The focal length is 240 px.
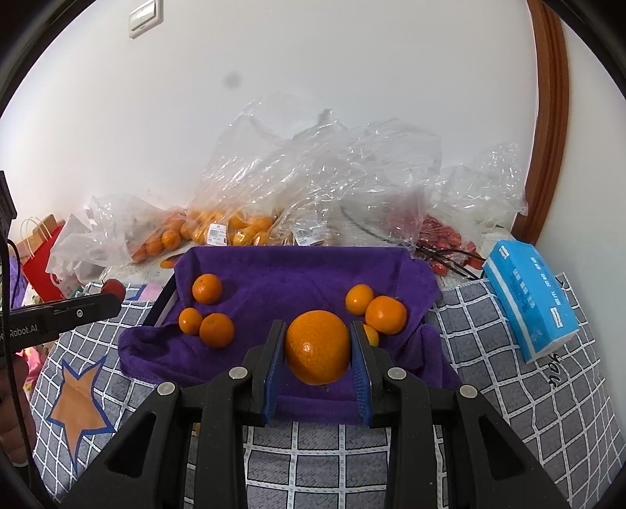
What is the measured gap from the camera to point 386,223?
12.24 inches

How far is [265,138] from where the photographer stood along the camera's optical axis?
0.306 m

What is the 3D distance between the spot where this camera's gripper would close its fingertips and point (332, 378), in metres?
0.033

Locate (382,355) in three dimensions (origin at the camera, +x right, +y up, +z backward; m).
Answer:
(0.026, -0.036, -0.090)

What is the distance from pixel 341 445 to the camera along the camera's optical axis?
16.5 centimetres

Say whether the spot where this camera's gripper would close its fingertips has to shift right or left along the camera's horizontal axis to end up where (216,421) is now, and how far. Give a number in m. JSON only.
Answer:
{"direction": "left", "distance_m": 0.029}

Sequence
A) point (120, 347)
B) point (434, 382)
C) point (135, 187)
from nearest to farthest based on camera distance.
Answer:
point (434, 382)
point (120, 347)
point (135, 187)

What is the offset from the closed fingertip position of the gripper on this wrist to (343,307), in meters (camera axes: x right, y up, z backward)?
(0.030, -0.012, -0.149)

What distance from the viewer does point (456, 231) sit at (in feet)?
1.106

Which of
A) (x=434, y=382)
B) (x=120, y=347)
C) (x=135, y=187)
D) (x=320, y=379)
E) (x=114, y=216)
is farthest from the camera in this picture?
(x=135, y=187)

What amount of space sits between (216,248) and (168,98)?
1.049 feet

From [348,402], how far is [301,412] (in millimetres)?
39

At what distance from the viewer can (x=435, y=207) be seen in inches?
14.41

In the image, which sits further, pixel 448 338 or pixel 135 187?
pixel 135 187

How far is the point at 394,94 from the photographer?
1.004 feet

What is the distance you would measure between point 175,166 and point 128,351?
0.372m

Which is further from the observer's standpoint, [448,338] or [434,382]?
[448,338]

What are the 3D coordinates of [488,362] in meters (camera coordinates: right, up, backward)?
(0.184, -0.103, -0.196)

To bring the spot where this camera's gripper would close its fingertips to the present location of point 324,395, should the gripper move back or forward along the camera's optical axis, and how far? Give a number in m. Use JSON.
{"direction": "forward", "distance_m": 0.073}

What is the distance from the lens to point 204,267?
1.101ft

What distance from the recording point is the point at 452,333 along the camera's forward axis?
23.8cm

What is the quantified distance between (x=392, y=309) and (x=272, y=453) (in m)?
0.179

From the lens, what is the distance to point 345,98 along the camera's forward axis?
12.63 inches

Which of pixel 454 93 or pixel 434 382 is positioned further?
pixel 454 93

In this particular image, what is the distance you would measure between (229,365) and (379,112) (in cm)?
42.3

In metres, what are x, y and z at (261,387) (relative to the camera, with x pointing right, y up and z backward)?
(-0.018, -0.040, -0.071)

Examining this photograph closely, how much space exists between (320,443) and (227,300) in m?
0.208
